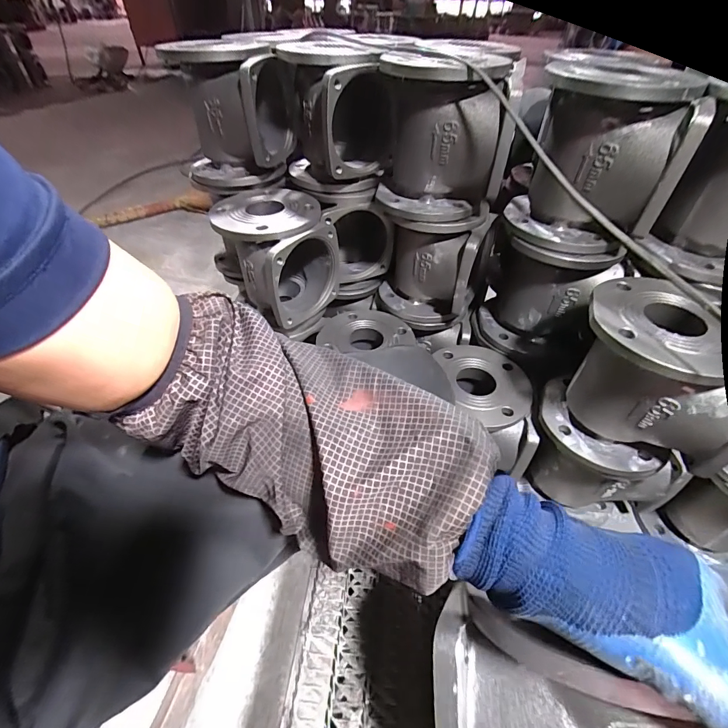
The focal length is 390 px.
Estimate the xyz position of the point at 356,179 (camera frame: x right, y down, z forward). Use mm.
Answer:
(-13, -314, 664)

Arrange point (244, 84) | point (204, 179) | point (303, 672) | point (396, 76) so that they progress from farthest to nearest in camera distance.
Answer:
point (204, 179)
point (244, 84)
point (396, 76)
point (303, 672)

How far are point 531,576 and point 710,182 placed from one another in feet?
1.771

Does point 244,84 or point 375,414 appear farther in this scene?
point 244,84

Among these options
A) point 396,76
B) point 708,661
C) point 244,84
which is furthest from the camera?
point 244,84

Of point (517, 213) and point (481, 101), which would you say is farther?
point (517, 213)

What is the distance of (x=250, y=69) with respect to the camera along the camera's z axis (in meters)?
0.568

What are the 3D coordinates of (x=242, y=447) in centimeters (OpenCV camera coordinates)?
(-7.1, 4.9, 22.6)

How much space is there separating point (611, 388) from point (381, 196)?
0.442 metres

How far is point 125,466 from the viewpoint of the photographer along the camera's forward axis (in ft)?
0.916

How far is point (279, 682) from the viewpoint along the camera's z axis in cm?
51.2

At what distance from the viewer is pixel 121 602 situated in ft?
0.908

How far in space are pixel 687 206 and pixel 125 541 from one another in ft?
2.280

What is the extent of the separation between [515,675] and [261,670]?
43.7 cm

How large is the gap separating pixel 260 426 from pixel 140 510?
0.132m

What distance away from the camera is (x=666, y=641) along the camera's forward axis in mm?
150

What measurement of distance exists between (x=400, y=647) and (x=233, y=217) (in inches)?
25.24

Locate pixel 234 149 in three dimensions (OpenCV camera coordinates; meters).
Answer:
(-0.222, -0.368, 0.667)

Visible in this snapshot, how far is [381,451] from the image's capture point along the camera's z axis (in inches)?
7.98

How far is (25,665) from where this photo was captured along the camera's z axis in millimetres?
246

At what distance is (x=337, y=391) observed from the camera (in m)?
0.228

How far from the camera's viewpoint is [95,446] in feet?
0.954

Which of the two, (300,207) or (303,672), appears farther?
(300,207)
